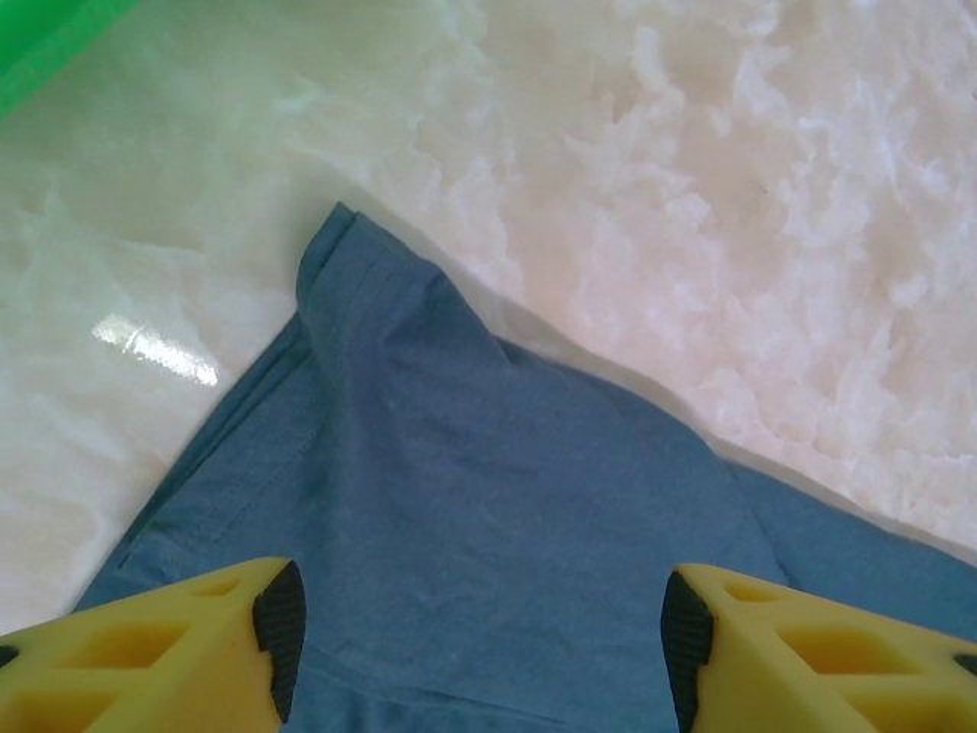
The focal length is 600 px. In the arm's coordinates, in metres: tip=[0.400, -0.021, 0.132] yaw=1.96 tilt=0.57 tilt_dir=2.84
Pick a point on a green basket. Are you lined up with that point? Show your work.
Green basket: pixel (41, 31)
Spot straight below the gripper: (354, 467)
Gap right in the image ≈ -0.084 m
Gap up in the image ≈ 0.124 m
Image right, in the arm's axes = (cos(yaw), sin(yaw)) = (cos(1.96), sin(1.96)) = (-0.379, 0.925)
Image up, in the arm's axes = (-sin(yaw), cos(yaw)) = (-0.925, -0.379)
Move = gap right × image right + gap up × image up = -0.084 × (-0.379, 0.925) + 0.124 × (-0.925, -0.379) = (-0.083, -0.125) m
Goal = tip + move = (0.400, -0.021) + (-0.083, -0.125) = (0.317, -0.146) m
Distance to move = √((-0.083)² + (-0.125)²) = 0.150 m
Lined up (within 0.02 m)? 0.150 ≥ 0.02, so no
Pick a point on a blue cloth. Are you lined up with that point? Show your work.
Blue cloth: pixel (486, 512)
Spot straight below the gripper: (354, 467)
Gap right in the image ≈ 0.047 m
Gap up in the image ≈ -0.019 m
Image right, in the arm's axes = (cos(yaw), sin(yaw)) = (cos(1.96), sin(1.96)) = (-0.379, 0.925)
Image up, in the arm's axes = (-sin(yaw), cos(yaw)) = (-0.925, -0.379)
Move = gap right × image right + gap up × image up = 0.047 × (-0.379, 0.925) + (-0.019) × (-0.925, -0.379) = (0.000, 0.051) m
Goal = tip + move = (0.400, -0.021) + (0.000, 0.051) = (0.400, 0.030) m
Distance to move = √(0.000² + 0.051²) = 0.051 m
Lined up (within 0.02 m)? 0.051 ≥ 0.02, so no
